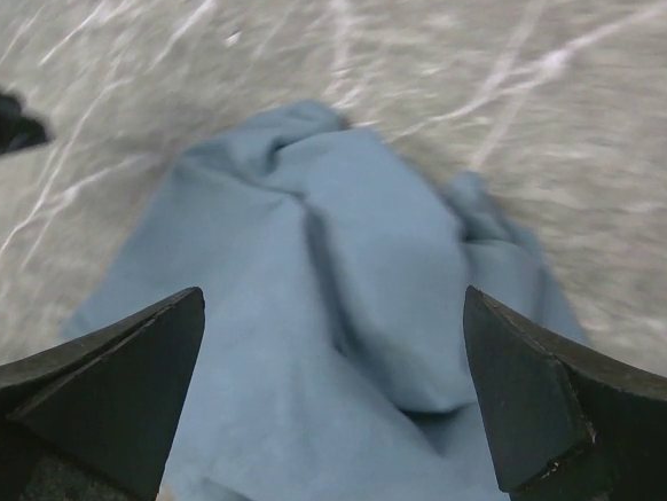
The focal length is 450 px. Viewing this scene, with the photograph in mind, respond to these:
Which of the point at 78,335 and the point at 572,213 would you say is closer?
the point at 572,213

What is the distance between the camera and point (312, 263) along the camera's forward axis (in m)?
0.233

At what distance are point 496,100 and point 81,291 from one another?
0.346m

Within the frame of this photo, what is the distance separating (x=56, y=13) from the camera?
0.409 meters

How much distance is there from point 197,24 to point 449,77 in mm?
208

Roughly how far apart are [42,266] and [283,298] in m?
0.273

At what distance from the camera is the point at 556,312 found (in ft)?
0.832

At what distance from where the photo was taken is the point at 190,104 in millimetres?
354

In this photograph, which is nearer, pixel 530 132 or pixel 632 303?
pixel 632 303

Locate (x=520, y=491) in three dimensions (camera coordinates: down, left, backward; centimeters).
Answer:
(5.3, -4.1, -9.8)

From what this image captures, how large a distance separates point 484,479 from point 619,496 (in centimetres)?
17.5

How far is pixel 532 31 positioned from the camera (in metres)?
0.278

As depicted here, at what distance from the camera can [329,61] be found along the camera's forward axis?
320 millimetres

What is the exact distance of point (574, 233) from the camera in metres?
0.261

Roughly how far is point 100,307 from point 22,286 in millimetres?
113

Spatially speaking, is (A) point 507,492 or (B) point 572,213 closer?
(A) point 507,492

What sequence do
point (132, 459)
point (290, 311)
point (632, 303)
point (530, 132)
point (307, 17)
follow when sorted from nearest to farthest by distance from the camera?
point (132, 459), point (290, 311), point (632, 303), point (530, 132), point (307, 17)

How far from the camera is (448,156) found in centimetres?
28.8

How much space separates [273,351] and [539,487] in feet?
0.481

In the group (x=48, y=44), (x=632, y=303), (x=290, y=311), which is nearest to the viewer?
(x=290, y=311)

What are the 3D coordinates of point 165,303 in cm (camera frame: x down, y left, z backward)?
(1.5, 4.7, -12.8)

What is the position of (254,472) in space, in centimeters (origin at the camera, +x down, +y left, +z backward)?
(10.1, 3.6, -20.8)

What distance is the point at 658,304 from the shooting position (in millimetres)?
244
